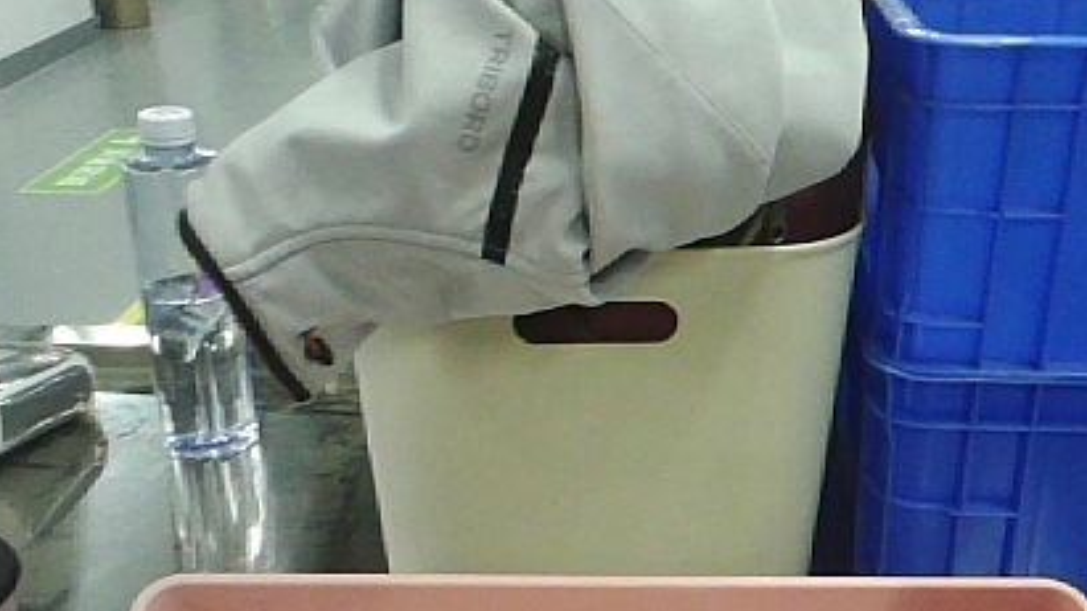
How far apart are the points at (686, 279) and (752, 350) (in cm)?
4.8
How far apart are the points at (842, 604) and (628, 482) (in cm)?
20.9
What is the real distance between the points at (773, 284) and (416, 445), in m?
0.19
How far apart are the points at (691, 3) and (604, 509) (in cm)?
26.0
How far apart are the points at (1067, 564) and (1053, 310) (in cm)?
14.4
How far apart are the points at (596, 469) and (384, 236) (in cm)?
19.0
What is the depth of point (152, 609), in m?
0.43
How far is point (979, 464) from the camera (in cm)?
65.1
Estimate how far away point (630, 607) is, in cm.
44.7
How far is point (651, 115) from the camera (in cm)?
48.0
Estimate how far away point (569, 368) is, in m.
0.61
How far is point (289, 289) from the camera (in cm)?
49.9
